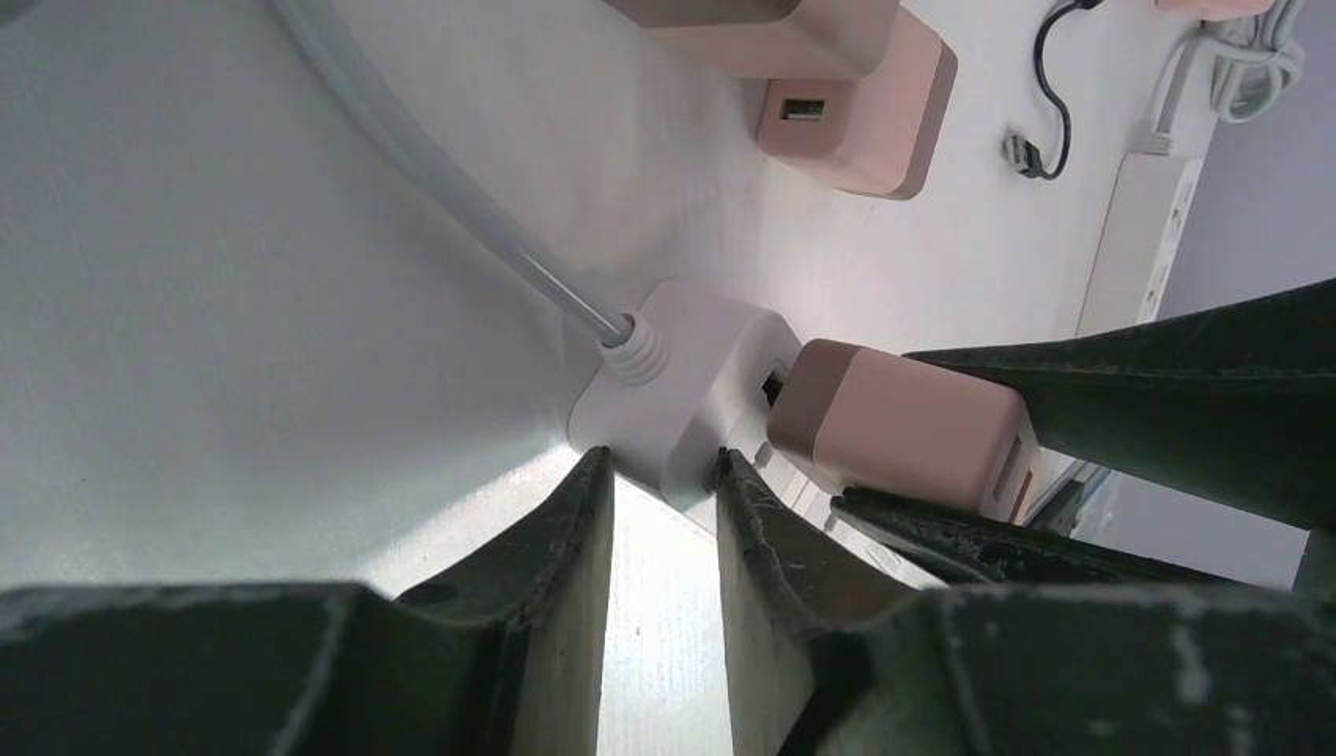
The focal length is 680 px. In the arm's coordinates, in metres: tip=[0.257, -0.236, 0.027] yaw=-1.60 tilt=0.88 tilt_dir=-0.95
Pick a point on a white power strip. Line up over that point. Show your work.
White power strip: pixel (1157, 180)
Going straight down, the gripper lands at: (664, 461)
Offset right in the image: about 0.390 m
Offset up in the image: about 0.029 m
Image right, in the arm's axes = (cos(yaw), sin(yaw)) = (cos(-1.60), sin(-1.60)) = (-0.029, -1.000)
Image up, in the arm's axes = (-sin(yaw), cos(yaw)) = (1.000, -0.029)
Move = offset right * image right + offset up * image up = 0.390 * (-0.029, -1.000) + 0.029 * (1.000, -0.029) = (0.018, -0.391) m
Goal = tip + move = (0.257, -0.236) + (0.018, -0.391) = (0.275, -0.627) m
Length of the move = sqrt(0.018^2 + (-0.391)^2) = 0.391 m
Lined up before moving (within 0.02 m)? 0.391 >= 0.02, so no
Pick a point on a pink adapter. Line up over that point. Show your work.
Pink adapter: pixel (851, 129)
Going straight down, the gripper lands at: (664, 461)
Offset right in the image: about 0.055 m
Offset up in the image: about 0.067 m
Image right, in the arm's axes = (cos(yaw), sin(yaw)) = (cos(-1.60), sin(-1.60)) = (-0.029, -1.000)
Image up, in the arm's axes = (-sin(yaw), cos(yaw)) = (1.000, -0.029)
Move = offset right * image right + offset up * image up = 0.055 * (-0.029, -1.000) + 0.067 * (1.000, -0.029) = (0.065, -0.057) m
Goal = tip + move = (0.257, -0.236) + (0.065, -0.057) = (0.322, -0.293) m
Length of the move = sqrt(0.065^2 + (-0.057)^2) = 0.086 m
Lined up before moving (within 0.02 m)? 0.086 >= 0.02, so no
